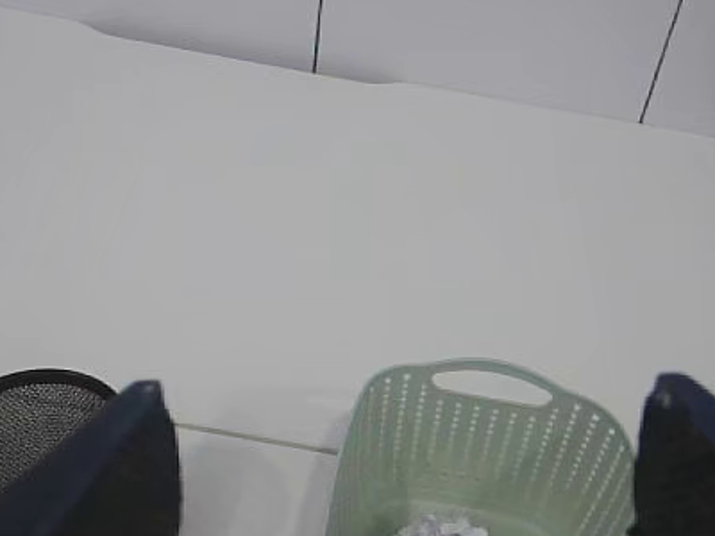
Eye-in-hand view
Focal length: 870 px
> which of pixel (140, 79) and pixel (597, 367) does the camera see from farther away
pixel (140, 79)
> which of pixel (690, 142) and pixel (229, 317) does the camera see from farther away
pixel (690, 142)
> What depth does the camera see pixel (210, 343) at in cm? Just the number.
63.6
> Distance of pixel (88, 331) from the lens in cm? Just the number.
63.4
> Determine whether pixel (229, 406) is located at a distance greater than 45 centimetres from the camera. Answer yes or no.
Yes.
> Find the distance between pixel (229, 317) and pixel (597, 367). Measure in cm. Just the number.
27.8
